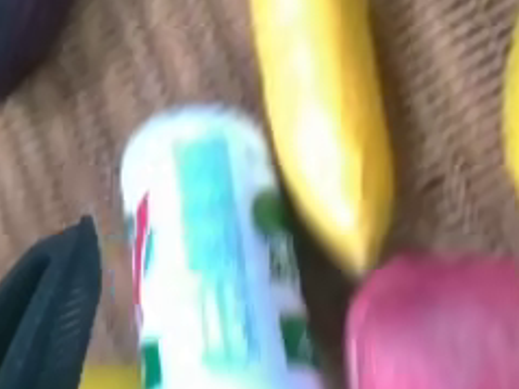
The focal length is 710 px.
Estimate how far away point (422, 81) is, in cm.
23.7
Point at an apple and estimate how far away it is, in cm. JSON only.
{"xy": [459, 377], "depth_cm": 17.1}
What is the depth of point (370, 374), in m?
0.185
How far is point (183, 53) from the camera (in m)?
0.263
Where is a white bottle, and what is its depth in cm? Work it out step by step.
Position in the image: (226, 342)
Edges: (139, 384), (311, 348)
Size in pixels = √((311 - 139)² + (384 - 348)²) = 176 px
Actual size ≈ 4.8 cm
Distance from the camera = focal length × actual size / size in pixels = 710 × 4.8 / 176 = 19.4 cm
